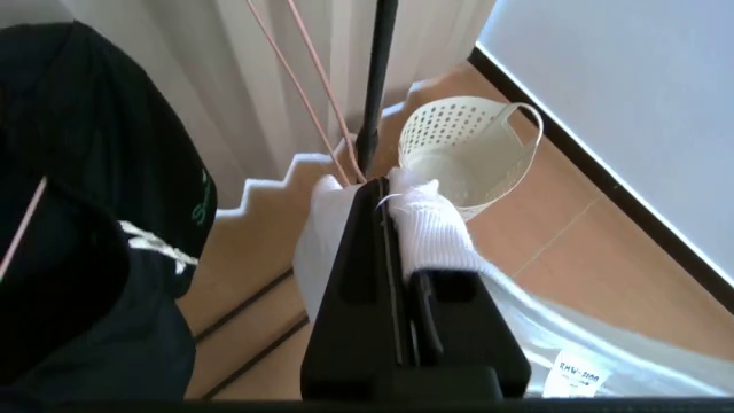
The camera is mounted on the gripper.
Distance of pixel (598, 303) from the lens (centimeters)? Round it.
138 centimeters from the camera.
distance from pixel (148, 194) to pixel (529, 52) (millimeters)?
Close to 1463 millimeters.
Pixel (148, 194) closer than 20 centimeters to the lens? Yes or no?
no
